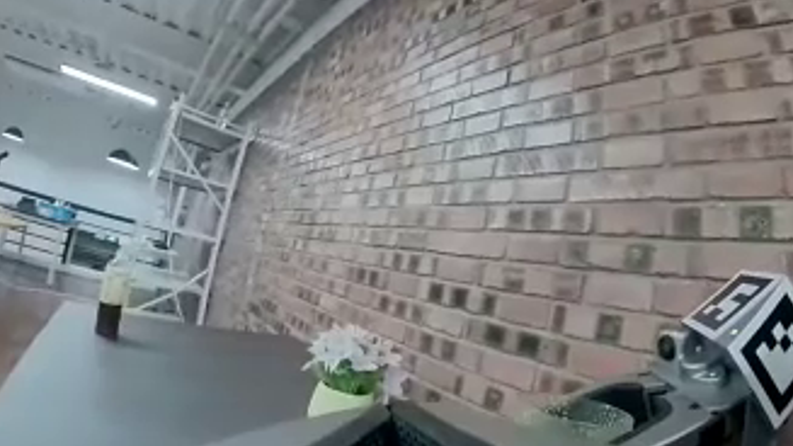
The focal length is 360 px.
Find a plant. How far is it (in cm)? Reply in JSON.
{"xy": [357, 362], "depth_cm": 65.2}
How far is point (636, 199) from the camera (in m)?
0.558
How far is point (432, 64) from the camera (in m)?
1.132
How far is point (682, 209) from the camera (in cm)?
49.2
